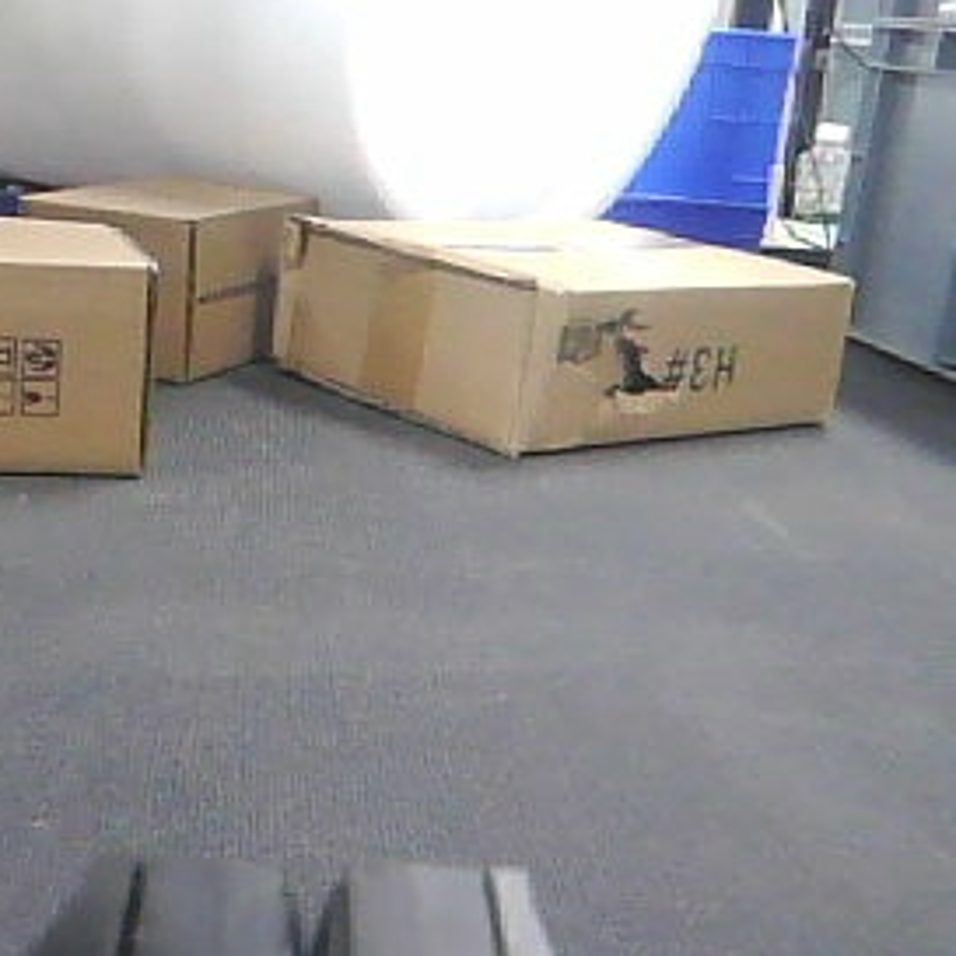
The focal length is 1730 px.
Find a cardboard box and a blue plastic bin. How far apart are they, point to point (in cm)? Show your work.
Cardboard box: pixel (516, 337), depth ≈ 86.6 cm
Blue plastic bin: pixel (705, 180), depth ≈ 148.3 cm
Gap across the image ≈ 34.1 cm
Depth gap = 148.3 - 86.6 = 61.7 cm
Distance = √(gap across the image² + depth gap²) = √(34.1² + 61.7²) = 70.5 cm
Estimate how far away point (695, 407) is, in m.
0.933
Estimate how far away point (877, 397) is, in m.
1.070
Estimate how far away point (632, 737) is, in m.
0.548
